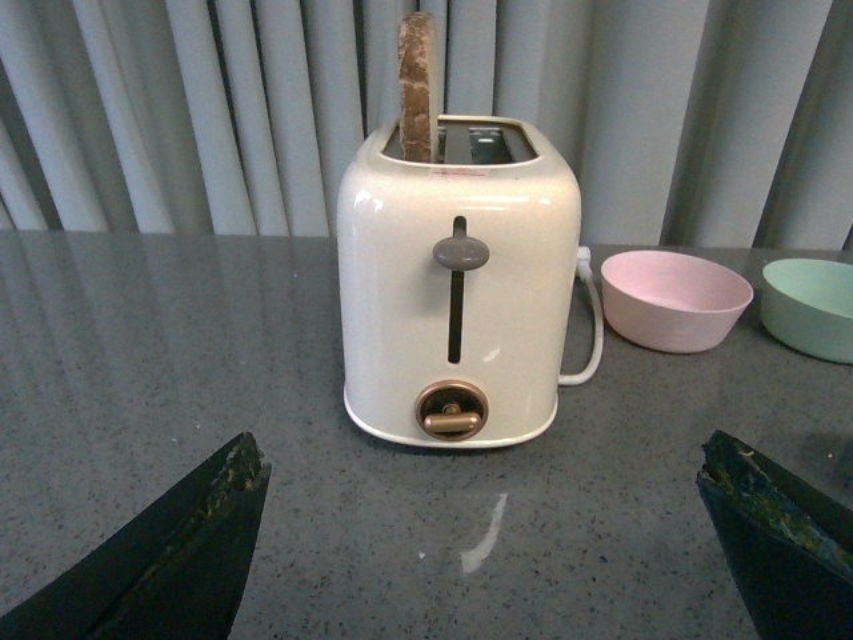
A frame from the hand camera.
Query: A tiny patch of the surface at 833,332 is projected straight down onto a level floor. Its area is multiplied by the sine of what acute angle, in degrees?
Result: 17°
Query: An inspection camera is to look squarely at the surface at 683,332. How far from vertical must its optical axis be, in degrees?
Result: 74°
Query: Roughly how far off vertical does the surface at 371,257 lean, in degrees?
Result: 4°
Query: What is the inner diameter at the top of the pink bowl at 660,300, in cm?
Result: 11 cm
